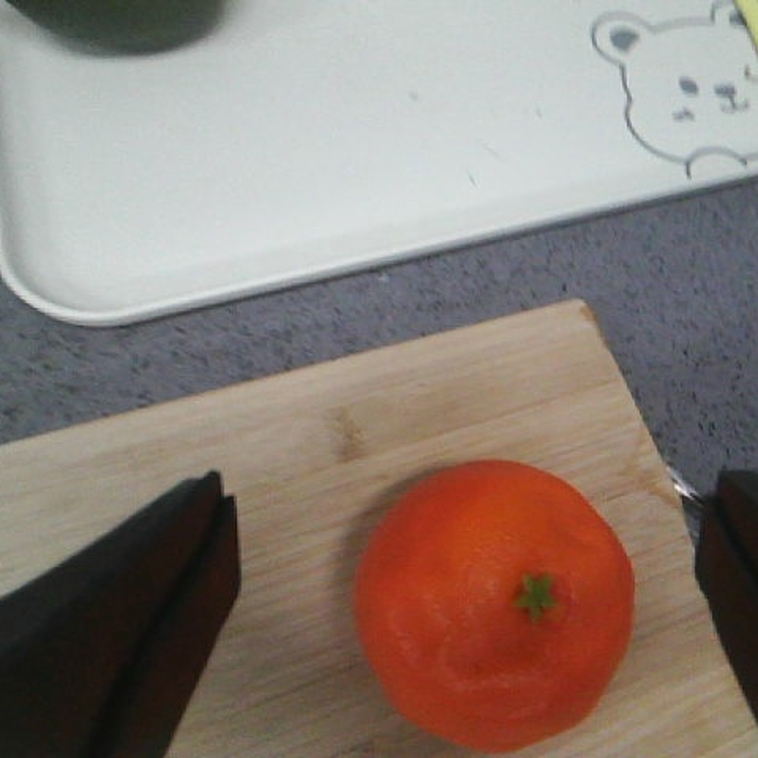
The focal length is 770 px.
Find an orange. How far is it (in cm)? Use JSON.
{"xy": [491, 600], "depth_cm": 17.2}
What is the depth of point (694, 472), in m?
0.279
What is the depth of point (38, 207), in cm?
27.4
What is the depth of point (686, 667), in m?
0.232
